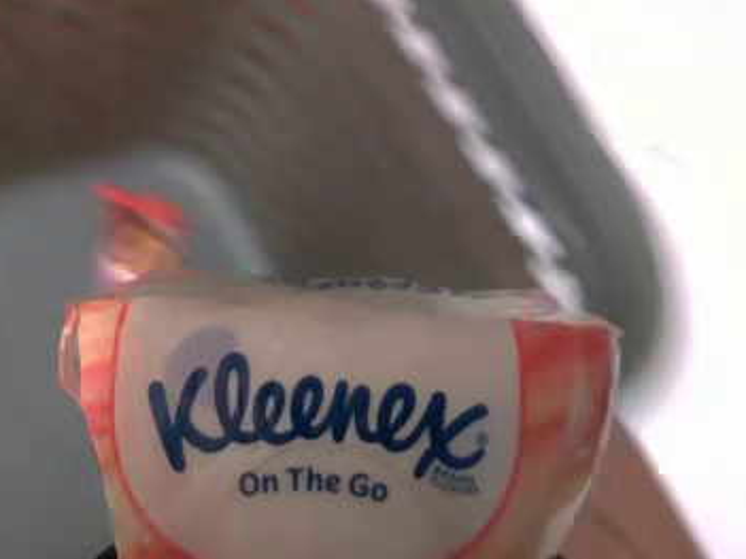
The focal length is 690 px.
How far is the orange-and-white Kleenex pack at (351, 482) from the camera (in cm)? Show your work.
Real size ≈ 4.9 cm
Opposite edges: (105, 482), (589, 482)
Apparent size = 589 − 105 = 484 px
Distance from the camera = focal length × real size / apparent size = 690 × 4.9 / 484 = 7.0 cm
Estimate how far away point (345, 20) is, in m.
0.333
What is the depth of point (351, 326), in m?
0.066
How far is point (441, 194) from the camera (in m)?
0.346
